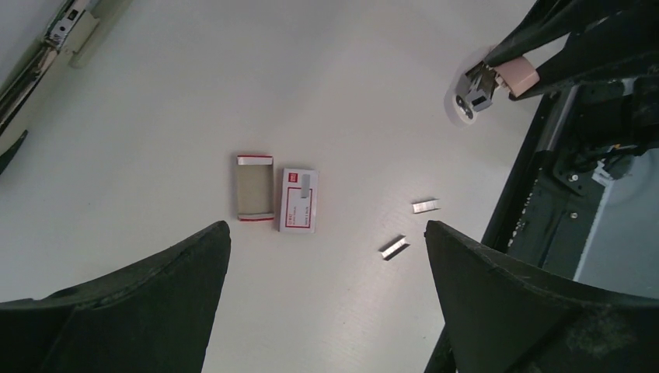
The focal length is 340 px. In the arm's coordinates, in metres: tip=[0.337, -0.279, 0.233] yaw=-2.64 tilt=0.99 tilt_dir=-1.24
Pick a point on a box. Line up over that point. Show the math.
Box: pixel (296, 217)
Going straight down, the gripper lands at: (279, 221)
Offset right in the image: about 0.018 m
Offset up in the image: about 0.004 m
Image right, in the arm's axes = (cos(yaw), sin(yaw)) = (cos(-2.64), sin(-2.64)) = (-0.877, -0.481)
Image up, in the arm's axes = (-sin(yaw), cos(yaw)) = (0.481, -0.877)
Move = offset right * image right + offset up * image up = 0.018 * (-0.877, -0.481) + 0.004 * (0.481, -0.877) = (-0.014, -0.012) m
Target = tip + move = (0.337, -0.279) + (-0.014, -0.012) = (0.323, -0.291) m
Distance to move = sqrt((-0.014)^2 + (-0.012)^2) = 0.018 m
Lined up to begin with (within 0.02 m)? 0.018 < 0.02, so yes
